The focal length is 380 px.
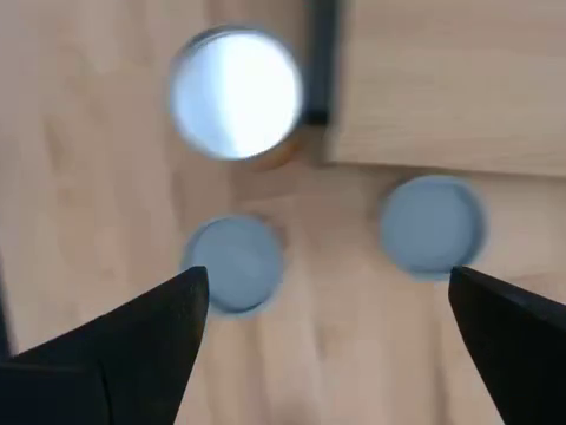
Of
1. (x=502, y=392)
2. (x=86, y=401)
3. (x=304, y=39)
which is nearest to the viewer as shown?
(x=86, y=401)

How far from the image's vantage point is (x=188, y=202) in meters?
0.295

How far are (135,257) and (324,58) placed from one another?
0.203 m

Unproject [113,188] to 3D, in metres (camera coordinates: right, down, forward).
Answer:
(-0.130, -0.019, 0.299)

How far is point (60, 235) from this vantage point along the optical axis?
0.996 feet

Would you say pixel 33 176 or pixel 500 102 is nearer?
pixel 500 102

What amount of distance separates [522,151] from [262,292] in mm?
188

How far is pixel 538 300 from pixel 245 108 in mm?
155

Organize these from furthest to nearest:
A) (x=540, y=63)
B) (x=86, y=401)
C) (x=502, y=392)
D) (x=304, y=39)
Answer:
(x=304, y=39) > (x=540, y=63) > (x=502, y=392) > (x=86, y=401)

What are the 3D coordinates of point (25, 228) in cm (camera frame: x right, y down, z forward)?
(-20.2, 1.3, 30.5)

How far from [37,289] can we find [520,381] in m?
0.337

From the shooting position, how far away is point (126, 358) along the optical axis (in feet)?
0.213

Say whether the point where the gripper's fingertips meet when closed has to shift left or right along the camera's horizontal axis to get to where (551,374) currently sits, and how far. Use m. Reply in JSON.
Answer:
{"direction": "right", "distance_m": 0.034}

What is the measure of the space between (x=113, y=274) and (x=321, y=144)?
190 millimetres

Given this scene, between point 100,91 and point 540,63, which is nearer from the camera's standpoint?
point 540,63

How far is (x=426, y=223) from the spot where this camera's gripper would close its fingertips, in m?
0.147

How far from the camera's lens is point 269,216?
29.1 cm

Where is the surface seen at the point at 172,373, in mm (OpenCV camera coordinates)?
(-24, 35, 82)

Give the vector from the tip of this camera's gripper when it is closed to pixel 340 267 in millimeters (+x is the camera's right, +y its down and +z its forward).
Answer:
(29, 23, 180)

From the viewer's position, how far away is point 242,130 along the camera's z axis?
0.195 metres

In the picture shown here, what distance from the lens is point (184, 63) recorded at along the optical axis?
0.195 metres

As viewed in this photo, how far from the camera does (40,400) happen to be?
0.154 ft

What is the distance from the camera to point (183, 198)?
295 mm

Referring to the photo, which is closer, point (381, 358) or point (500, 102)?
point (500, 102)

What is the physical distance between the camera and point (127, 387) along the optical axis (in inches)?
2.59

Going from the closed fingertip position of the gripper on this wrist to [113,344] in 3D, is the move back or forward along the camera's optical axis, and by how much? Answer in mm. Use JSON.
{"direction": "back", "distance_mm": 45}

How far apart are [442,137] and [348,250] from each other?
0.346 feet
